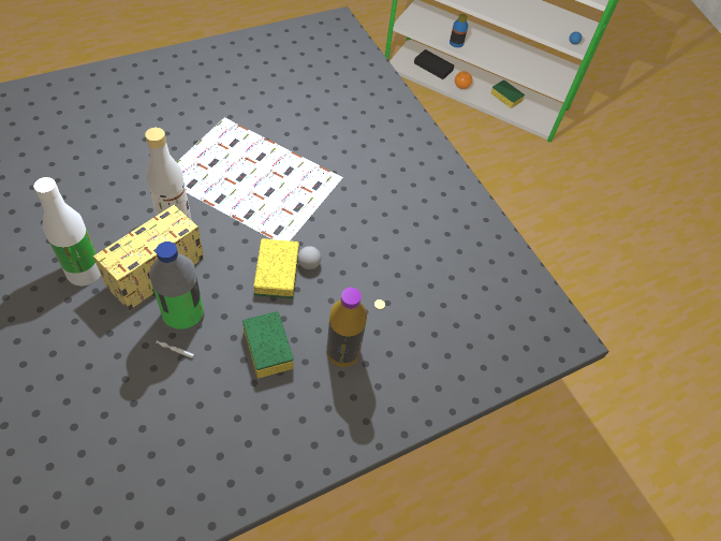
Of the two, point (136,194) and the bottle located at (67,235), which one is farther back? -> point (136,194)
How much is the distance from the ball located at (309,258) to point (274,145), in meters? -> approx 0.32 meters
I'm checking: the ball located at (309,258) further than 0.71 meters from the camera? (Y/N) -> Y
From the camera's point of view, is the sponge located at (276,268) more than 0.6 meters away? (Y/N) -> Y
Need depth of point (464,115) from the camera. [meters] -> It's roughly 2.46 meters from the lens.
Q: distance between the sponge located at (276,268) and the bottle located at (67,235), in meters? -> Straight line: 0.34 meters.
